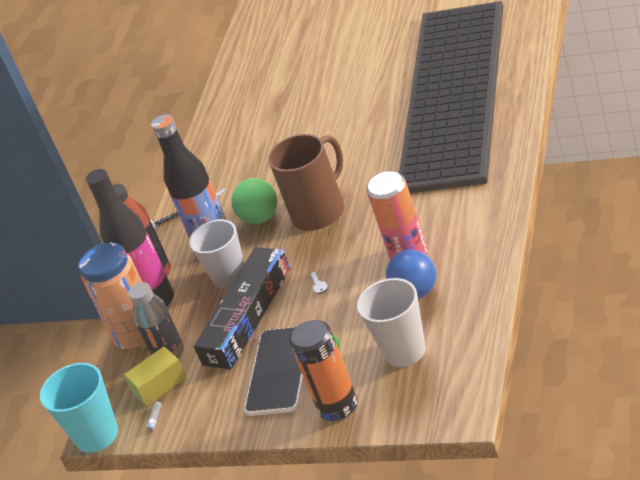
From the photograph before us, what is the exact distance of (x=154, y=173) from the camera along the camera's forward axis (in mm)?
4151

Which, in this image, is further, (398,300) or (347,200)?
(347,200)

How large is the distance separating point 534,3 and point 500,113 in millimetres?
275

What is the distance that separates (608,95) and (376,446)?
170.3 cm

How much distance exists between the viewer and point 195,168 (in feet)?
7.739

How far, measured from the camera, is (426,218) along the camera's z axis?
7.804ft

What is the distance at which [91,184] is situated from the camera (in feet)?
7.416

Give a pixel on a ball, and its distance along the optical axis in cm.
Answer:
(254, 201), 242.9 cm

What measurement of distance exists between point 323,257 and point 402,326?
0.289m

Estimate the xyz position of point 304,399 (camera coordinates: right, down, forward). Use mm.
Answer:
(-20, 204, 2180)

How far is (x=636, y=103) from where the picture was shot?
3602mm

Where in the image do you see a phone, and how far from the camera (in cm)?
[274, 376], 221.5 cm

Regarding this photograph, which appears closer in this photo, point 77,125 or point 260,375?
point 260,375

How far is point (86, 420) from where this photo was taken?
2.168 metres

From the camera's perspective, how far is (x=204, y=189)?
93.56 inches

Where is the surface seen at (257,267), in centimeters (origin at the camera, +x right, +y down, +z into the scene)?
(-8.6, 3.8, 234.0)

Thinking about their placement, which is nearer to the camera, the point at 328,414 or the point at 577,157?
the point at 328,414

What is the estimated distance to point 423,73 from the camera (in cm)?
260.9

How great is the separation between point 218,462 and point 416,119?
64.6 centimetres
